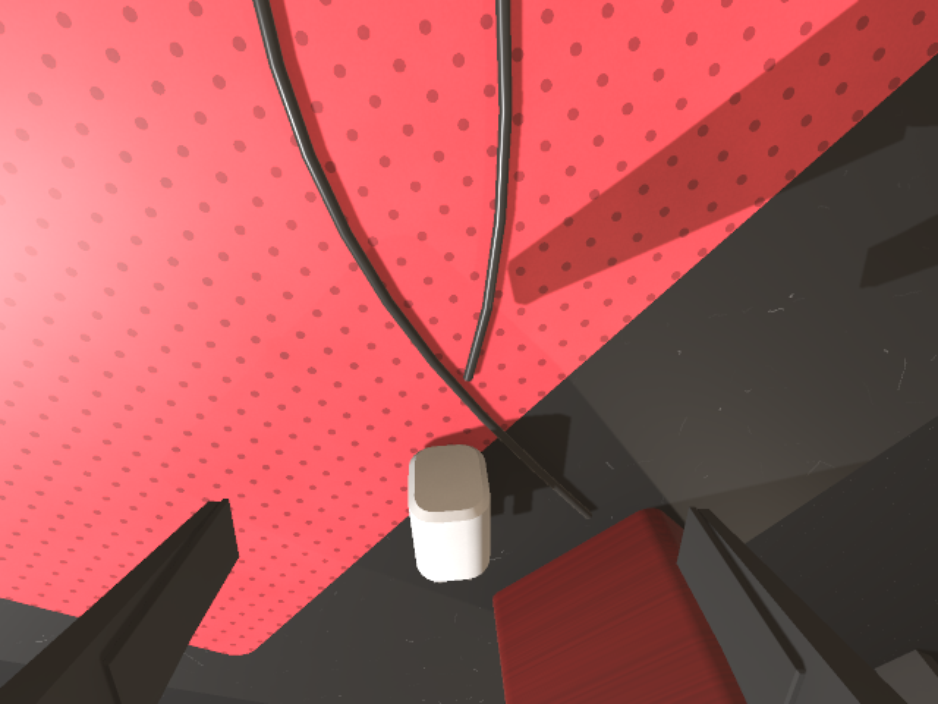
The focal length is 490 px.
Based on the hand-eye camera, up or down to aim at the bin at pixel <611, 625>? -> down
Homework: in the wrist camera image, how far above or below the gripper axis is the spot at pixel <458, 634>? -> down: 0.178 m
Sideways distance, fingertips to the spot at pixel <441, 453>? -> left: 0.008 m
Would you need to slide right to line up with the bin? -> yes
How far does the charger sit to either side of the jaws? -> left: 0.005 m
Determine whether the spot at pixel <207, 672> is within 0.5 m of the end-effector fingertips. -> yes
